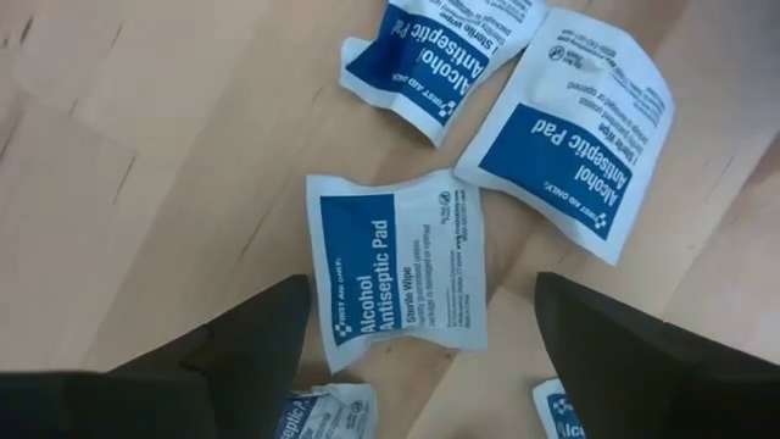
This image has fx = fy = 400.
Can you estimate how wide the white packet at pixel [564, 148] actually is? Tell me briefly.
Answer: About 4.5 cm, judging by the image.
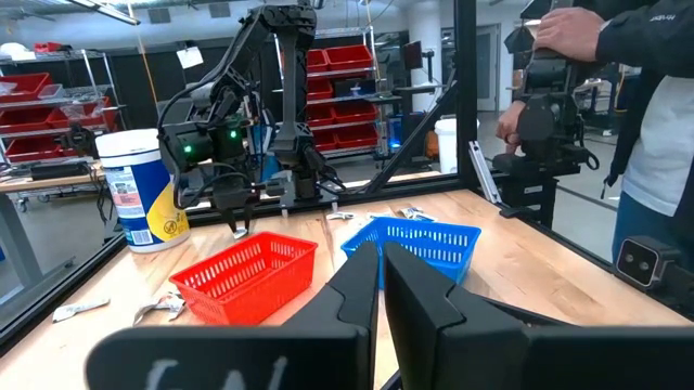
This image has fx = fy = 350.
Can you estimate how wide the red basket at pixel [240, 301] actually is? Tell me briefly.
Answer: About 15.9 cm, judging by the image.
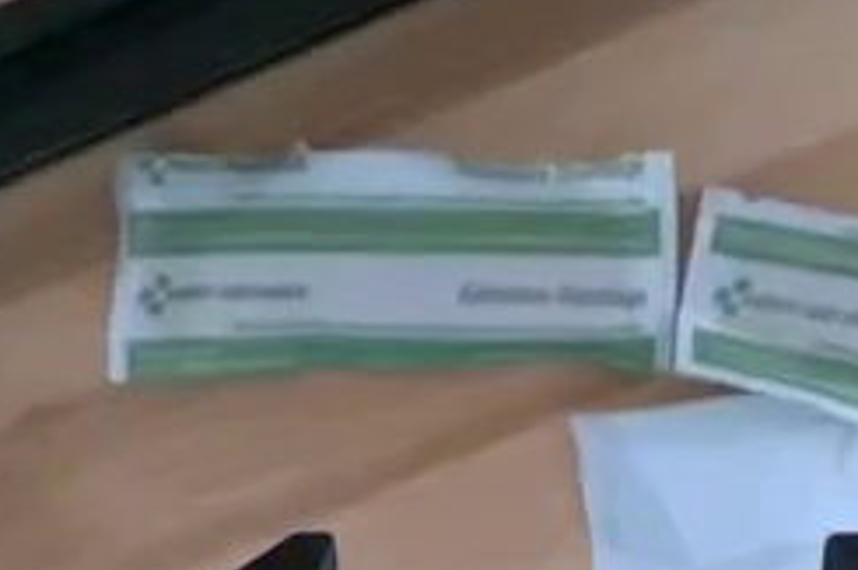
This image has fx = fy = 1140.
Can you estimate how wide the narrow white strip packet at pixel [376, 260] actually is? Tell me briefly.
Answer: About 3.3 cm, judging by the image.
